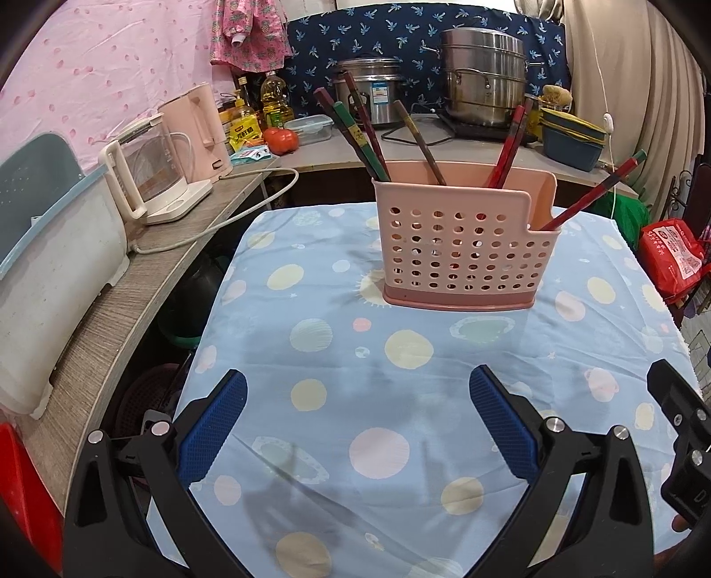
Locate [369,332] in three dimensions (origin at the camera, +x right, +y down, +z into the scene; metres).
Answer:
(0.015, 0.046, 0.287)

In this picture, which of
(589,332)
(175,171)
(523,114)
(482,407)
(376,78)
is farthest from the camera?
(376,78)

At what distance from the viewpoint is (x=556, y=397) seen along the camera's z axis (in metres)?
0.196

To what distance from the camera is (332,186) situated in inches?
29.38

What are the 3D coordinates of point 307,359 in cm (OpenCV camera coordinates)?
(-5.0, 7.2, 27.3)

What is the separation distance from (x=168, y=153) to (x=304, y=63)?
2.705 ft

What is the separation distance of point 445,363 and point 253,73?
1.241 metres

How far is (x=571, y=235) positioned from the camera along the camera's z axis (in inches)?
14.23

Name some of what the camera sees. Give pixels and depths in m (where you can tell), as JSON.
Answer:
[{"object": "blue spotted tablecloth", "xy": [400, 400], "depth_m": 0.229}, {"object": "pink perforated utensil holder", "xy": [462, 248], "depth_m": 0.240}, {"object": "glass kettle", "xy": [150, 177]}, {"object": "white bin", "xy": [48, 276]}]

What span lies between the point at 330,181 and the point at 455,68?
0.520 metres

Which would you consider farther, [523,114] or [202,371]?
[202,371]

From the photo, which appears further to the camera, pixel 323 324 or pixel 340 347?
pixel 323 324

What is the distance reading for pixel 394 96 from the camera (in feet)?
2.385

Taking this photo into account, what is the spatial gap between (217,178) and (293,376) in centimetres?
53.6

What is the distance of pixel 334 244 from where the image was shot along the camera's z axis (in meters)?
0.410

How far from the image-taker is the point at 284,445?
0.683ft

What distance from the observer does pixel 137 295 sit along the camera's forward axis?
0.291 meters

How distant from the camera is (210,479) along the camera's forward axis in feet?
0.598
